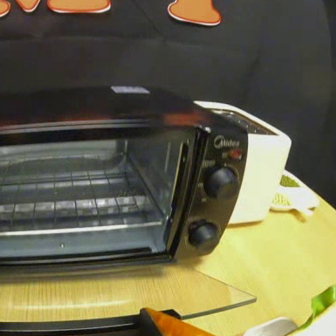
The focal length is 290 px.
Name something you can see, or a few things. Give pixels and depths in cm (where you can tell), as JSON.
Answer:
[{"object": "glass door", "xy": [61, 304]}, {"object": "toaster oven", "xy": [61, 181], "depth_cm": 37.9}]

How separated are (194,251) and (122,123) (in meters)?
0.170

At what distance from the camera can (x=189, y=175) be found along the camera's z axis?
24.9 centimetres

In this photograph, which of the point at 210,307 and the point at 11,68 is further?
the point at 11,68

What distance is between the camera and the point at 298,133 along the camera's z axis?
35.99 inches

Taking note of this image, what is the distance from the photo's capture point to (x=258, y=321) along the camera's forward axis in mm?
263

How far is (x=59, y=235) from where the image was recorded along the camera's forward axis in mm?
282

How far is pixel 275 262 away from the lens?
0.367m

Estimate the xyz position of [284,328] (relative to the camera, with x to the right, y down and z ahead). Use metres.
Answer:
(0.128, 0.156, 0.212)

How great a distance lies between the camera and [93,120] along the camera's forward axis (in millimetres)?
210

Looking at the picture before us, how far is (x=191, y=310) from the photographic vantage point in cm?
26.7

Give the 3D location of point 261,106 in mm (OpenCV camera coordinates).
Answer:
(298, -214, 826)

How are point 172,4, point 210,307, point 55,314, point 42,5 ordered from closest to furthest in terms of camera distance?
1. point 55,314
2. point 210,307
3. point 42,5
4. point 172,4

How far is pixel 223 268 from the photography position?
0.340 m

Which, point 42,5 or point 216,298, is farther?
point 42,5

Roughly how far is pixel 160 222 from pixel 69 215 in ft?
0.362

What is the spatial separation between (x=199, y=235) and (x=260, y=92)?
2.224 ft

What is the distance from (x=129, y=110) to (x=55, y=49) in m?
0.458
